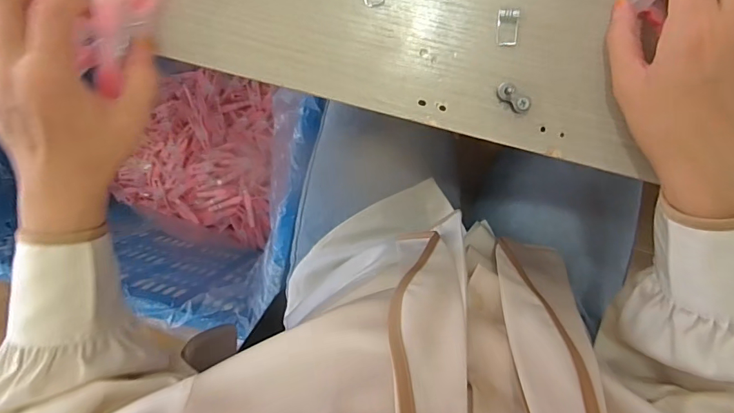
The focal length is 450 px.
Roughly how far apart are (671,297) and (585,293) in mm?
185

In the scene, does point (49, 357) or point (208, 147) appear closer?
point (49, 357)

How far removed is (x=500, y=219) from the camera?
51.1 cm

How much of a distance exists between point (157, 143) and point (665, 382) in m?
0.95

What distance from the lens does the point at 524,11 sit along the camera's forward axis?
28.5 cm

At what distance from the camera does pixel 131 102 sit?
1.007ft

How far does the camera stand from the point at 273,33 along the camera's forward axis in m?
0.31

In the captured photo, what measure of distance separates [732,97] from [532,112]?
108mm

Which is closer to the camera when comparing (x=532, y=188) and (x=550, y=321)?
(x=550, y=321)

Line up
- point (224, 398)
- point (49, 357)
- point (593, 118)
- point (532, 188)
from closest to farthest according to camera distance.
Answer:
point (224, 398), point (593, 118), point (49, 357), point (532, 188)

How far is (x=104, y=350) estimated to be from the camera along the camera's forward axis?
342mm

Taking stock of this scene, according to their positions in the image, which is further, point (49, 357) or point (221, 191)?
point (221, 191)

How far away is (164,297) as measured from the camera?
0.74 metres

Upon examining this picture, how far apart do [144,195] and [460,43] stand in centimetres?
87.5

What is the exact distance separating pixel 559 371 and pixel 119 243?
914 mm

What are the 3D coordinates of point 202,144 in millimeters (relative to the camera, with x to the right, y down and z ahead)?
(-337, -128, 948)

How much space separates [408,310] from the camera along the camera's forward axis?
0.932 feet

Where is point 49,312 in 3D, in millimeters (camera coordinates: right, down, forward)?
(-214, 71, 319)

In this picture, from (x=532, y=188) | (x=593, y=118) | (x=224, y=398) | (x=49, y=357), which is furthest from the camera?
(x=532, y=188)

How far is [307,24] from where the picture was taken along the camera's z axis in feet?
1.01

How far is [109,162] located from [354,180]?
9.85 inches

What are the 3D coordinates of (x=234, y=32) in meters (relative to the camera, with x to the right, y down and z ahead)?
(-0.090, -0.120, 0.313)

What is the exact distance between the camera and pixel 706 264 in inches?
10.26
